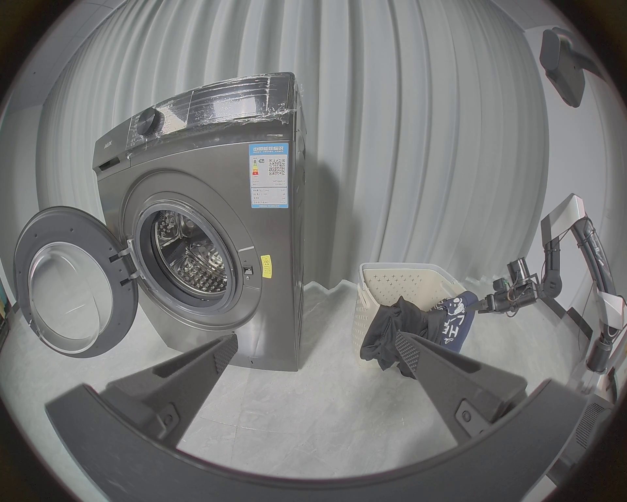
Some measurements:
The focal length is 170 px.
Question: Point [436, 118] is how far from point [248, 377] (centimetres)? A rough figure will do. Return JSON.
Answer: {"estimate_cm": 149}

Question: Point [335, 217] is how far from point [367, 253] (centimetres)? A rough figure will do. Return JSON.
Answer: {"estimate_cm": 29}

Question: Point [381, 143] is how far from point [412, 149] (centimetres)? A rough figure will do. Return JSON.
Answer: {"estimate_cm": 17}

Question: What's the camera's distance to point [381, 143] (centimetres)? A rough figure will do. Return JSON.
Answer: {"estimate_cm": 69}

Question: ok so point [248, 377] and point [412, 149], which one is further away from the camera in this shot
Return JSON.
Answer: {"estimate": "point [412, 149]"}

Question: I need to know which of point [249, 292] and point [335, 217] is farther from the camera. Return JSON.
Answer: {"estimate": "point [335, 217]"}

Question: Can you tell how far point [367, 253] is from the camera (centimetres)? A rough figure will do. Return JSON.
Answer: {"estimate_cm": 93}

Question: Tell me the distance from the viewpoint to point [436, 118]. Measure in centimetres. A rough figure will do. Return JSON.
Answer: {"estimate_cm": 63}

